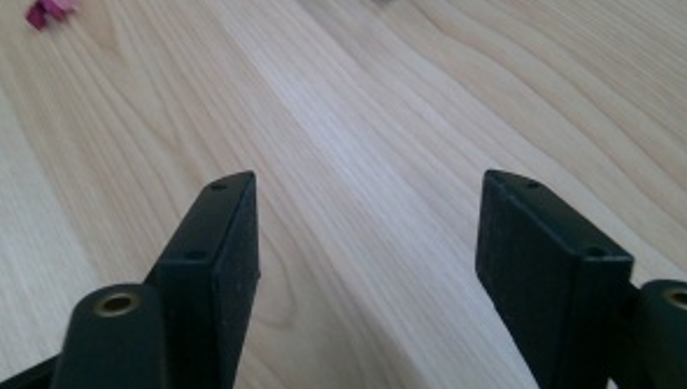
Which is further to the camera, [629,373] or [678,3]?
[678,3]

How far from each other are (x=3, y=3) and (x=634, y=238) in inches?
9.42

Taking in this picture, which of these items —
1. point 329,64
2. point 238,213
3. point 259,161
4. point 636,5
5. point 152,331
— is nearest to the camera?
point 152,331

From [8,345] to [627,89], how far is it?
213mm

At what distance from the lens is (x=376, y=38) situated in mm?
189

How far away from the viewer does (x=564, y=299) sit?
2.85 inches

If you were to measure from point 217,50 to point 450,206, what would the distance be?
10.0cm

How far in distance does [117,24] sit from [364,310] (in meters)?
0.140

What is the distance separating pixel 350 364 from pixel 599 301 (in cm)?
7.7

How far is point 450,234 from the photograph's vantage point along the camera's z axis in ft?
0.502

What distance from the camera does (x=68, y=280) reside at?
13.9 centimetres

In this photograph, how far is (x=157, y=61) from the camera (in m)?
0.177

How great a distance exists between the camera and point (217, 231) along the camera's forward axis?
7.7 centimetres

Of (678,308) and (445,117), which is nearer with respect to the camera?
(678,308)

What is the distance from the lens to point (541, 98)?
0.180 m

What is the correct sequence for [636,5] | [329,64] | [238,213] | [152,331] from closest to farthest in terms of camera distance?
1. [152,331]
2. [238,213]
3. [329,64]
4. [636,5]

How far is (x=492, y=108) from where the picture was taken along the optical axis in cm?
17.7

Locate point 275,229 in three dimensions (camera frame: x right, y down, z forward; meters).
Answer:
(-0.020, 0.010, 0.149)

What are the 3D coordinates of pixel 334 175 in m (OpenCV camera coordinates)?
(-0.003, -0.006, 0.159)

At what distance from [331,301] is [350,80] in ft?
0.260

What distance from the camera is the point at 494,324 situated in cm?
14.1

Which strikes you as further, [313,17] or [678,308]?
[313,17]

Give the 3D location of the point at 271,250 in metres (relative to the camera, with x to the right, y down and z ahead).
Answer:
(-0.021, 0.016, 0.146)
